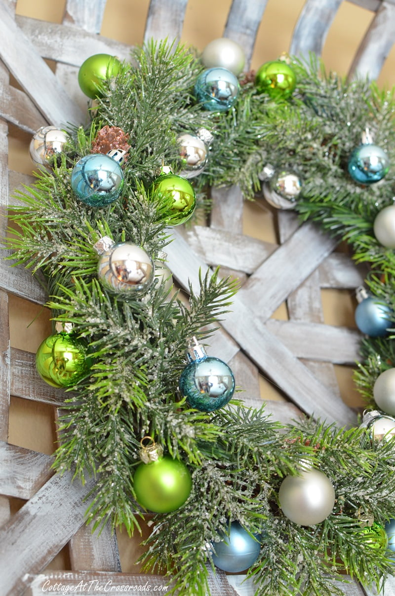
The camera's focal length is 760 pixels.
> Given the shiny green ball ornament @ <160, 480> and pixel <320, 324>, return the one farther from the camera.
Pixel <320, 324>
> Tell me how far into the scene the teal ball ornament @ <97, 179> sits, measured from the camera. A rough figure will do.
54 centimetres
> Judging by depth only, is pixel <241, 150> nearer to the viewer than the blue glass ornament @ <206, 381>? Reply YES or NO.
NO
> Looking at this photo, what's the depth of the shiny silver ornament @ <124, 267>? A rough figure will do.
52 centimetres
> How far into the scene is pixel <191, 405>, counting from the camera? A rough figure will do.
54 centimetres
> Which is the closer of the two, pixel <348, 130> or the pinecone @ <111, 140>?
The pinecone @ <111, 140>
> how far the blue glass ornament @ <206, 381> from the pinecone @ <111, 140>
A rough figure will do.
20 centimetres
